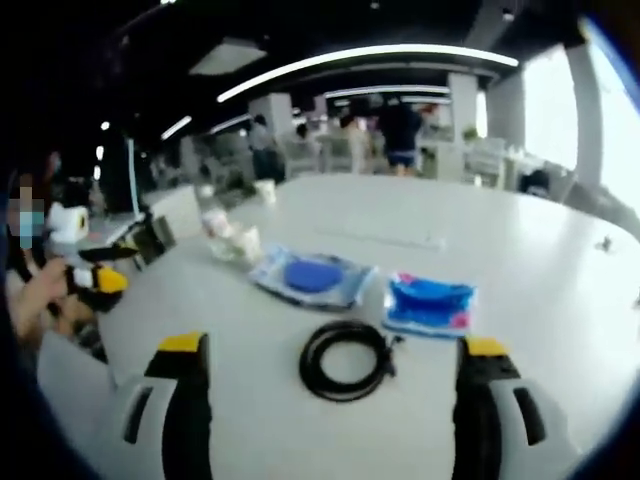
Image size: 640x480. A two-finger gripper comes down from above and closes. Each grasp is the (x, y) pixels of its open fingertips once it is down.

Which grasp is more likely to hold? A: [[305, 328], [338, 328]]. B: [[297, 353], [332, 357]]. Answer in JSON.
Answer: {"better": "B", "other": "finger_hits_object"}

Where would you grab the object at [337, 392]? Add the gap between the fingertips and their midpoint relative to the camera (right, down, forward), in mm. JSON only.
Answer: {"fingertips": [[292, 362], [333, 360]], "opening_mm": 52, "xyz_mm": [-21, 147, 234]}

